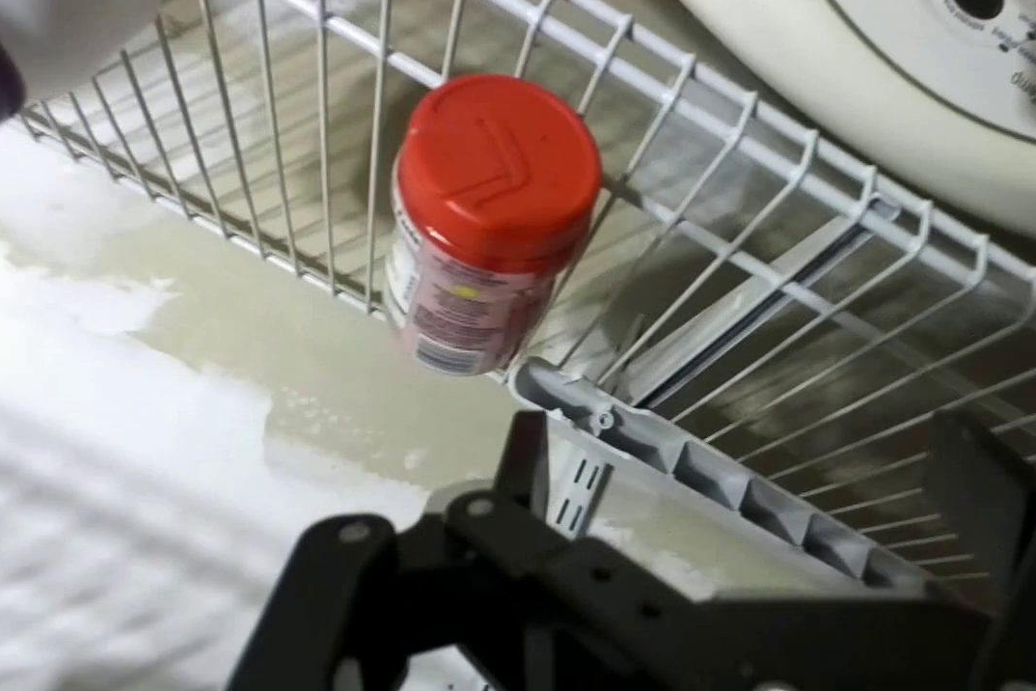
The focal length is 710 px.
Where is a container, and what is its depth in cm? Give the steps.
Position in the image: (488, 228)
Edges: (394, 202), (581, 251)
Apparent size = √((581 - 394)² + (251 - 202)²) = 193 px
Actual size ≈ 6.4 cm
Depth = focal length · actual size / apparent size = 710 · 6.4 / 193 = 23.5 cm
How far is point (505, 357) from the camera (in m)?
0.31
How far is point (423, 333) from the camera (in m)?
0.28
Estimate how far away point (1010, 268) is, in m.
0.26
